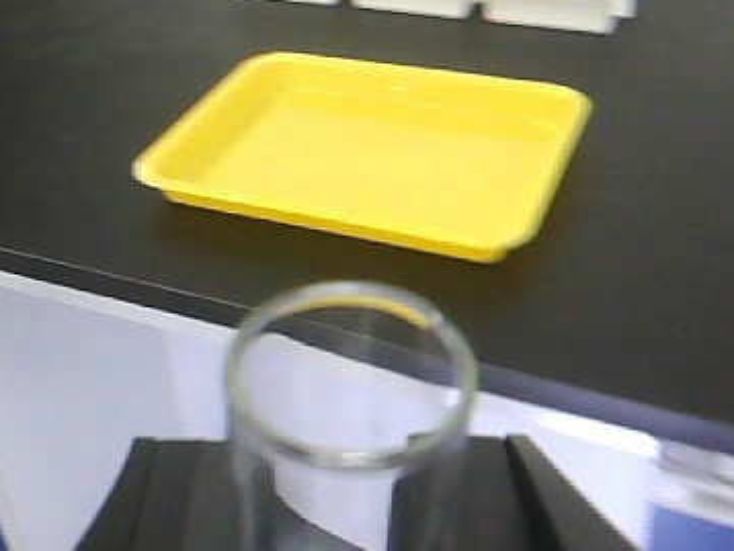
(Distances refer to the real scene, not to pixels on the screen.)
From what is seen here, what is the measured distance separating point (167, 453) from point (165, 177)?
736 mm

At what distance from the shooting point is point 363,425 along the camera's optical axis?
4.22 inches

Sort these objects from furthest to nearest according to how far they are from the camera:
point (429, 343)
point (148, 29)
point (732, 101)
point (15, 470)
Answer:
point (148, 29), point (15, 470), point (732, 101), point (429, 343)

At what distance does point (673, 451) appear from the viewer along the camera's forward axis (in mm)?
654

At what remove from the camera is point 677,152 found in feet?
2.861

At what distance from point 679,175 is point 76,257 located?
19.34 inches

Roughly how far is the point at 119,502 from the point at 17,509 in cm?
108.4

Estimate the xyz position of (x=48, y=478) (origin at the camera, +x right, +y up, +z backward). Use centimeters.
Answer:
(-32.6, -20.8, -103.9)

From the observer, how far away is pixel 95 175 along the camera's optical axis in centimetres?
88.3

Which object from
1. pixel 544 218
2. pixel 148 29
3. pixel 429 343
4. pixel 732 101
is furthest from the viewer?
pixel 148 29

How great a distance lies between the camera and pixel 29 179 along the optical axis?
881 mm

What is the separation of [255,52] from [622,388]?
0.602 metres

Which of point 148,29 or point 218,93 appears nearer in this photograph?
point 218,93

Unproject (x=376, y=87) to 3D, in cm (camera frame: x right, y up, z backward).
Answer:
(0.9, 18.1, -96.4)

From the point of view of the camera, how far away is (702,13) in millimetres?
1108

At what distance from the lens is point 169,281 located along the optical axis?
75.3 cm

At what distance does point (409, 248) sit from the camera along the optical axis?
0.776m

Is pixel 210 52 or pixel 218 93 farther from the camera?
pixel 210 52

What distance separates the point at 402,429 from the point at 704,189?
768 millimetres

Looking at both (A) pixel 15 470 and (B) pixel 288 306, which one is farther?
(A) pixel 15 470

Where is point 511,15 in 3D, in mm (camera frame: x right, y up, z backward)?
(157, 284, -1102)

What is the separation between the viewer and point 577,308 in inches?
27.98
